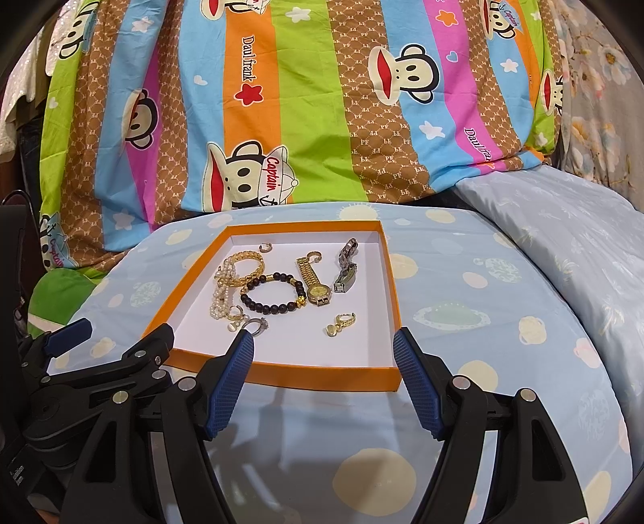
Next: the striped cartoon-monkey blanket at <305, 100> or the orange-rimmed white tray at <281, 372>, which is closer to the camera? orange-rimmed white tray
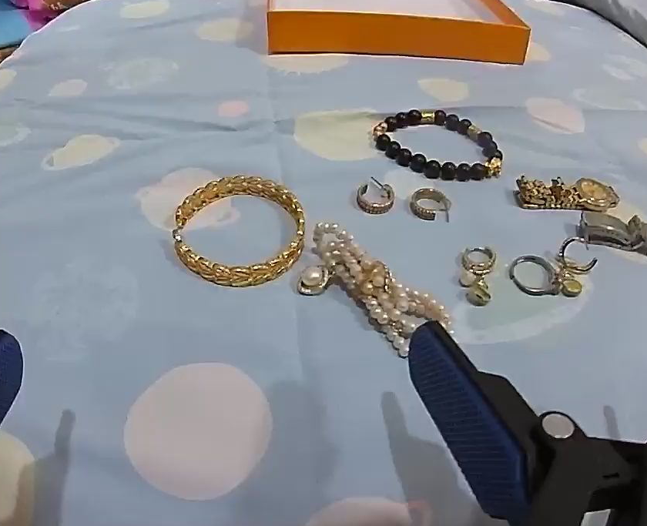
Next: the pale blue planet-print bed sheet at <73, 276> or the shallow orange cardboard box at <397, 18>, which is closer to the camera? pale blue planet-print bed sheet
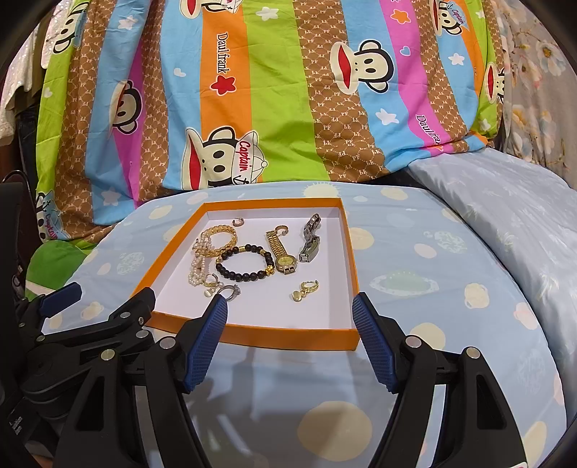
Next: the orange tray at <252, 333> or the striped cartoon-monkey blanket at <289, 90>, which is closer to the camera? orange tray
